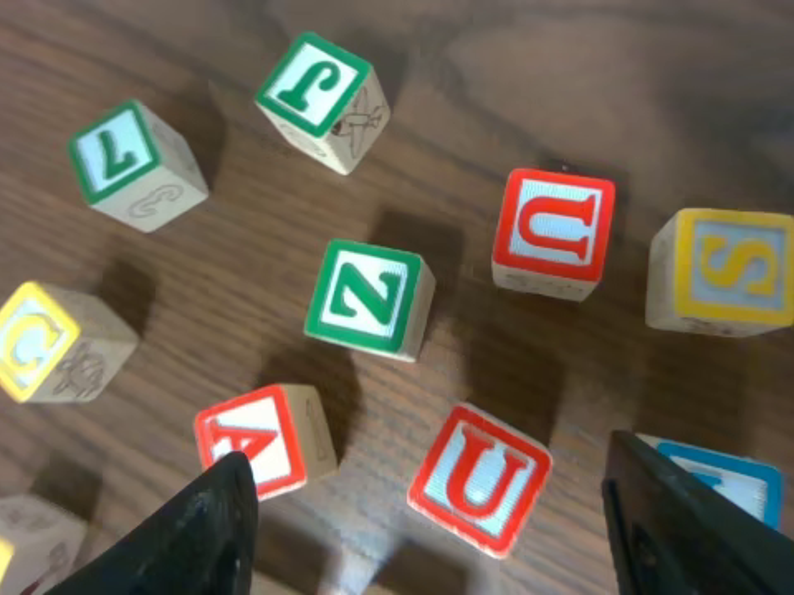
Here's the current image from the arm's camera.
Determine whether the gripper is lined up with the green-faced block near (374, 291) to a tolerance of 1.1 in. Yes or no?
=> Yes.
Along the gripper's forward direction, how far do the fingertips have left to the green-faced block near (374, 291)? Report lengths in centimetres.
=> It's 7.0 cm.
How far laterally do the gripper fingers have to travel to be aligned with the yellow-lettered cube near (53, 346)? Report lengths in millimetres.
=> Maybe 115 mm left.
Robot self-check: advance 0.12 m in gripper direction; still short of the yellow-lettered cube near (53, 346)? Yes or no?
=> No.
